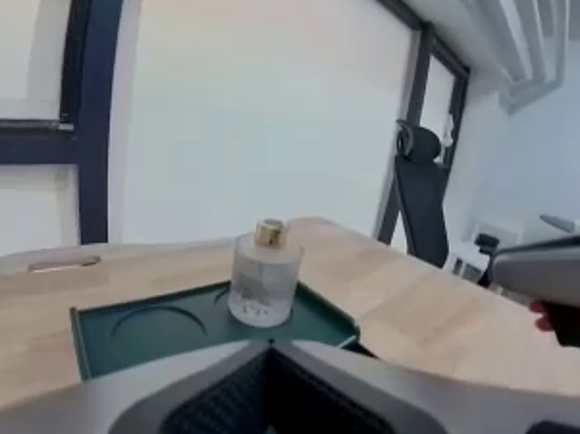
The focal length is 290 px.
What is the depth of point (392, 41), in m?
1.347
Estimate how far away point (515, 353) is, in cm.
31.2
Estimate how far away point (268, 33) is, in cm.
91.6
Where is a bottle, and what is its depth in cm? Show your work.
Location: (264, 259)
Edge pixels: (258, 324), (272, 221)
Span in pixels = sqrt((272 - 258)^2 + (324 - 221)^2) = 104 px
Physical span ≈ 9.7 cm
Distance from the camera = focal length * physical span / span in pixels = 290 * 9.7 / 104 = 27.0 cm
